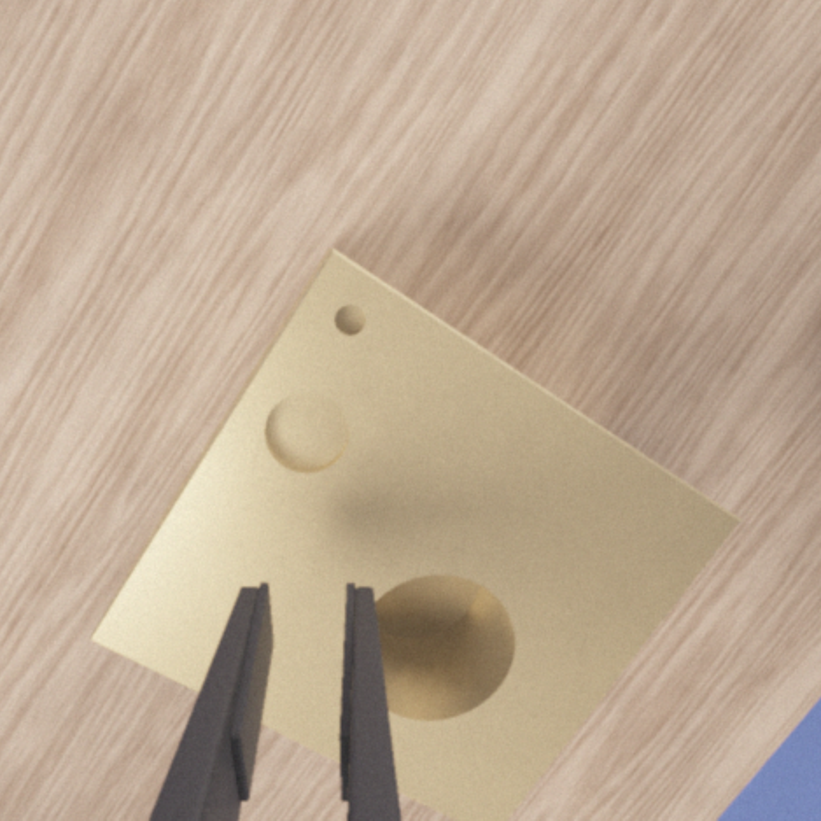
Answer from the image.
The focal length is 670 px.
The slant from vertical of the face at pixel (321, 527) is 90 degrees.
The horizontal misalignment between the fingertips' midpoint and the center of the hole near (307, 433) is 2.5 cm.
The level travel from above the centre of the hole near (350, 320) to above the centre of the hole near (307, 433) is 2.4 cm.
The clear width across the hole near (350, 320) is 0.6 cm.
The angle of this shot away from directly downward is 16 degrees.
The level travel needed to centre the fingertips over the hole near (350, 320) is 4.8 cm.
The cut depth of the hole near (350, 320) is 0.5 cm.
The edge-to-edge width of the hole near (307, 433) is 1.7 cm.
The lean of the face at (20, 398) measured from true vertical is 90 degrees.
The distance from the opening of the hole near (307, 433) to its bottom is 0.3 cm.
